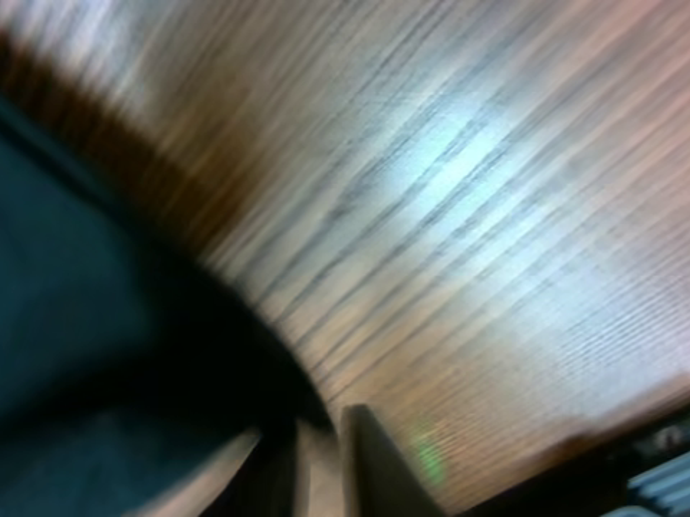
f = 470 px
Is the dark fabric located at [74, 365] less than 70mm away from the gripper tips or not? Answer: no
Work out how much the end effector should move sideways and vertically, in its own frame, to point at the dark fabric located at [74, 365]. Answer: left: 80mm, then down: 22mm
